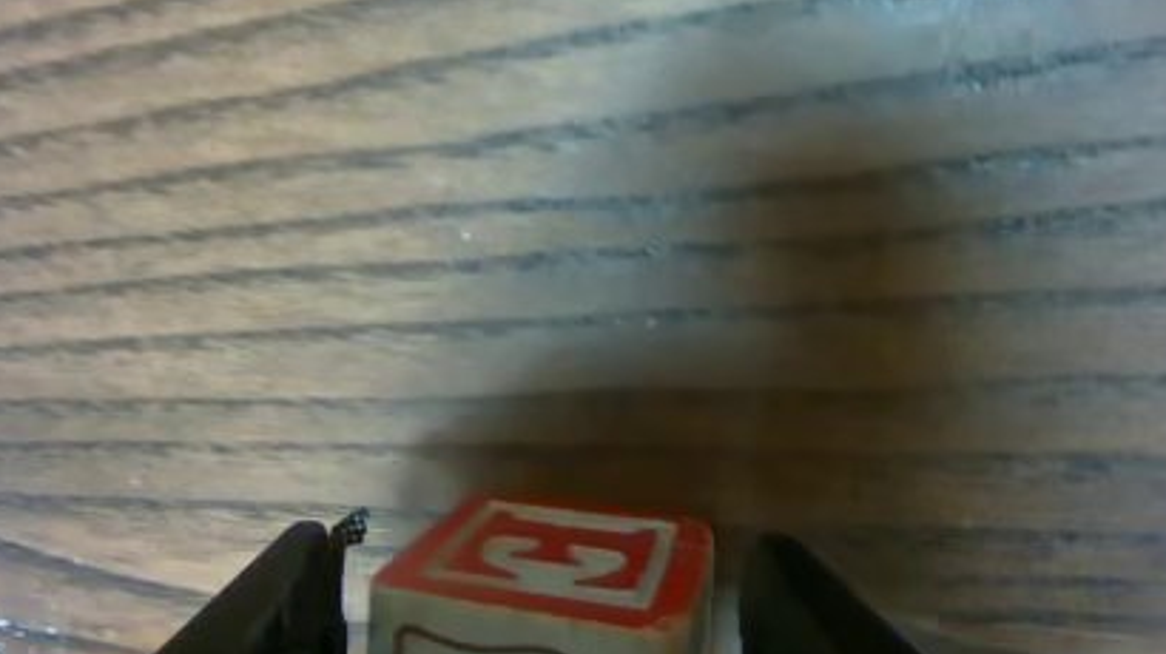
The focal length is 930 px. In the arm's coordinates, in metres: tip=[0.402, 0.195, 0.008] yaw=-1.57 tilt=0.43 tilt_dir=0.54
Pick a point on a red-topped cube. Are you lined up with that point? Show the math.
Red-topped cube: pixel (530, 572)
Going straight down, the gripper lands at: (564, 579)
Error right in the image ≈ -0.002 m
Error up in the image ≈ 0.004 m
Image right, in the arm's axes = (cos(yaw), sin(yaw)) = (cos(-1.57), sin(-1.57)) = (0.001, -1.000)
Image up, in the arm's axes = (-sin(yaw), cos(yaw)) = (1.000, 0.001)
Move = error right × image right + error up × image up = -0.002 × (0.001, -1.000) + 0.004 × (1.000, 0.001) = (0.004, 0.002) m
Target = tip + move = (0.402, 0.195) + (0.004, 0.002) = (0.406, 0.197) m
Distance to move = √(0.004² + 0.002²) = 0.004 m
Lined up (within 0.02 m)? 0.004 < 0.02, so yes
